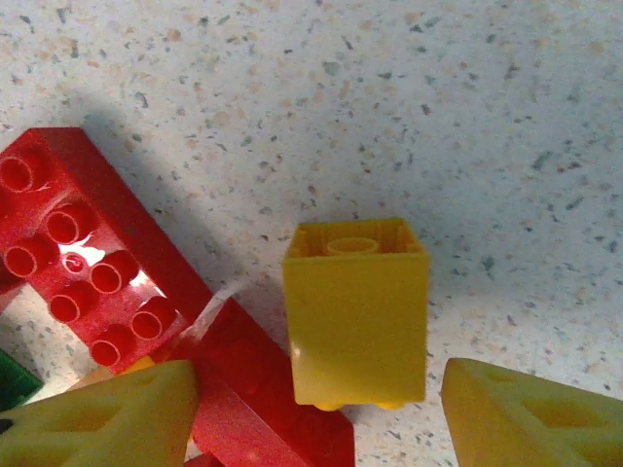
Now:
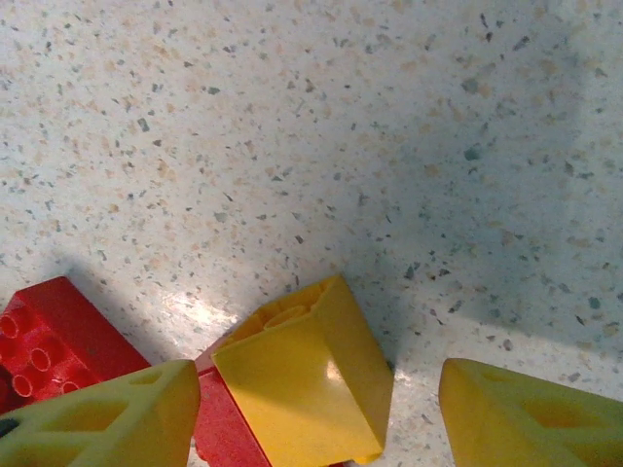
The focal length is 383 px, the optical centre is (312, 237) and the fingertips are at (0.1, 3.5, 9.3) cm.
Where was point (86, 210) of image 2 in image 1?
[126, 32]
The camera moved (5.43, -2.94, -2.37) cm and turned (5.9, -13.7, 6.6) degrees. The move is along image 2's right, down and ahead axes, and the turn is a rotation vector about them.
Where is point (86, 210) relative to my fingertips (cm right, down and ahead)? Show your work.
Match in image 1: (126, 32)
Lens distortion: small
With the camera's turn undone = (126, 32) rotated by (-5.9, 13.7, -6.6) degrees = (218, 109)
Parallax in x = 218 - 86 = 132 px
Pixels from centre = 218 - 312 = -94 px
Depth = (focal length * move right - pixels from centre * move ahead) / parallax = (383 * 5.43 - (-94) * (-2.37)) / 132 = (2079.69 - 222.78) / 132 = 1856.91 / 132 = 14.1 cm
Right of the camera: about -8.5 cm
Down from the camera: about -1.0 cm
Offset = (right, down, depth) - fingertips = (-8.5, -1.0, 14.1) - (0.1, 3.5, 9.3) = (-8.6, -4.5, 4.8) cm
Between the fingers? no
